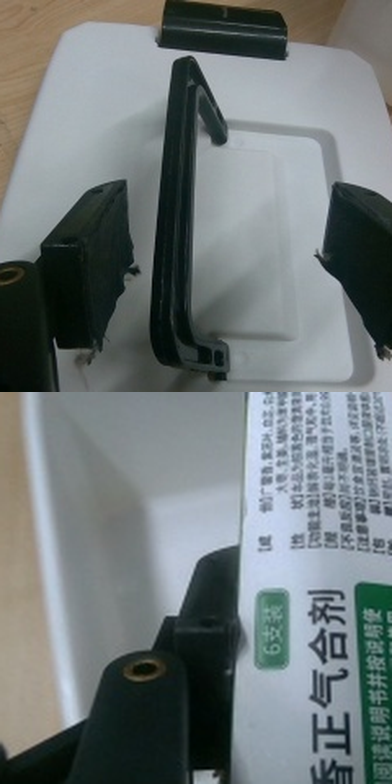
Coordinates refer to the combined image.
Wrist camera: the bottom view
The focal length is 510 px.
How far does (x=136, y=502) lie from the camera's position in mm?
386

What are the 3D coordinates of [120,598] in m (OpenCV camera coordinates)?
(-0.049, 0.007, 0.351)

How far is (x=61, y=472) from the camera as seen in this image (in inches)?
11.85

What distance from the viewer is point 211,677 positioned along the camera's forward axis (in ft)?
0.259

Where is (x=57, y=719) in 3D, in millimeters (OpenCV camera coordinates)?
(-82, 79, 321)

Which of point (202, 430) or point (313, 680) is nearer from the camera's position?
point (313, 680)

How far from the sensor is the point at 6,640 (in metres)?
0.348

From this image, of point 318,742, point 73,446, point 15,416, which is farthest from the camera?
point 15,416

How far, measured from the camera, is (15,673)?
336 mm

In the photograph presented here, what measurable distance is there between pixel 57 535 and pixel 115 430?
0.371ft

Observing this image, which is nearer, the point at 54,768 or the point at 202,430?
the point at 54,768

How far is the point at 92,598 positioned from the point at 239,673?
215 millimetres

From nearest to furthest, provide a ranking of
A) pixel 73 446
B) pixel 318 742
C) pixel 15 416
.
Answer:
pixel 318 742, pixel 73 446, pixel 15 416

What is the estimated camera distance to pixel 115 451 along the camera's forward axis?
1.144 ft

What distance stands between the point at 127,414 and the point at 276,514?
267 millimetres

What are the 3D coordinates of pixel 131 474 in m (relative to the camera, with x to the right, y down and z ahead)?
(-0.045, -0.081, 0.368)

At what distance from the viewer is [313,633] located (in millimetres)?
75

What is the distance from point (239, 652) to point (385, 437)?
49 mm

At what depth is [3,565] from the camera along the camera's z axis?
37.5 centimetres

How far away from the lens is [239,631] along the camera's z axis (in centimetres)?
7.9

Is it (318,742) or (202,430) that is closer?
(318,742)

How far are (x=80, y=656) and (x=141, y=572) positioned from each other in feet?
0.465
